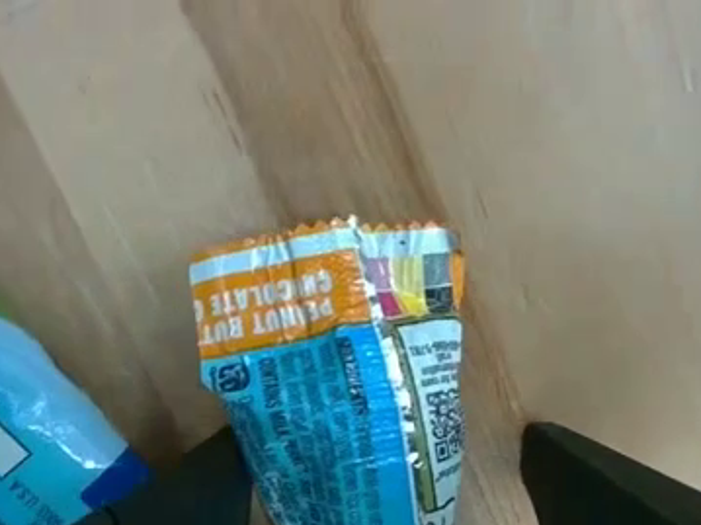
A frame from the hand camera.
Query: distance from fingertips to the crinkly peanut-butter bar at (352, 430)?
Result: It's 2.6 centimeters.
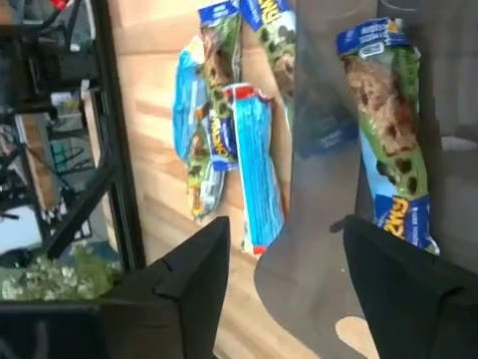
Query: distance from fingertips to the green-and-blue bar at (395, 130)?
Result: It's 7.7 centimeters.
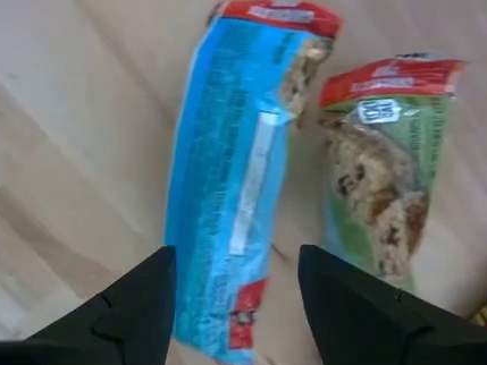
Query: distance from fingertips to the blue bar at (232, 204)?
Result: It's 1.9 centimeters.
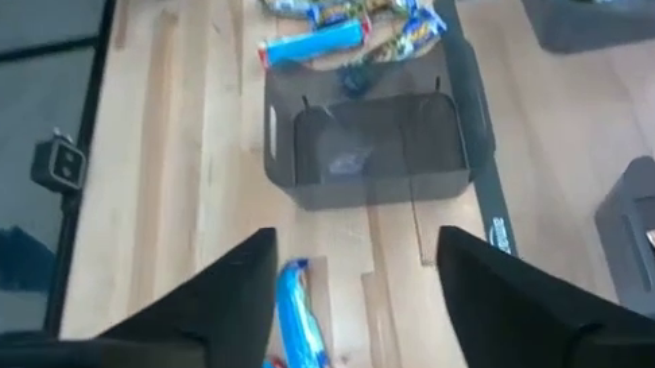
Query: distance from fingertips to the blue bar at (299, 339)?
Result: It's 29.7 centimeters.
